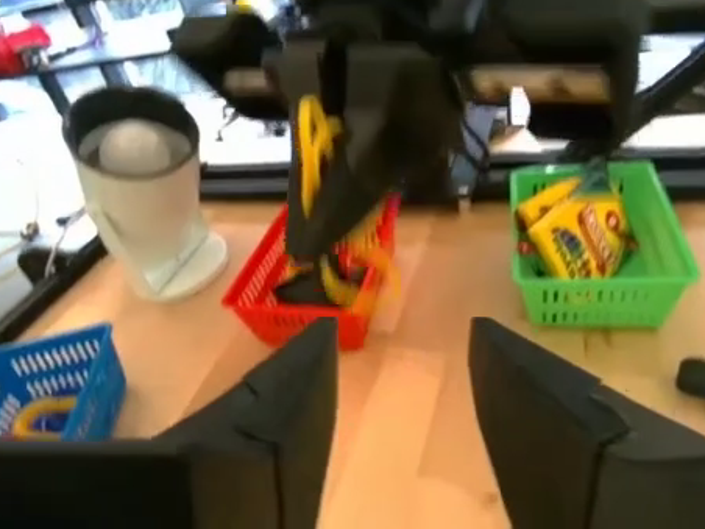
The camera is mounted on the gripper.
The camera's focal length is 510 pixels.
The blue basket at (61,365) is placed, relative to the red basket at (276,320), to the left in this shot.
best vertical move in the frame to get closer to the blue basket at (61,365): down
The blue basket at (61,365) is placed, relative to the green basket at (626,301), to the left in this shot.
